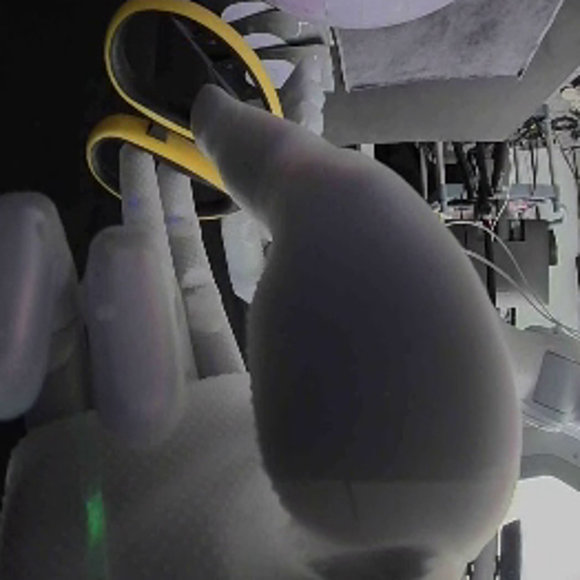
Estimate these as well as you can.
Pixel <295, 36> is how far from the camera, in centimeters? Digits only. 31.2
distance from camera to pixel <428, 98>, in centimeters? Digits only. 43.9
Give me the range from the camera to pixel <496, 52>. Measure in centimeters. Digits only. 30.5
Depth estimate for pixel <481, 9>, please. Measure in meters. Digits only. 0.246
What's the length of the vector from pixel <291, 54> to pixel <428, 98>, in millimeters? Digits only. 259
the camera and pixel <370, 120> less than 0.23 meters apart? no
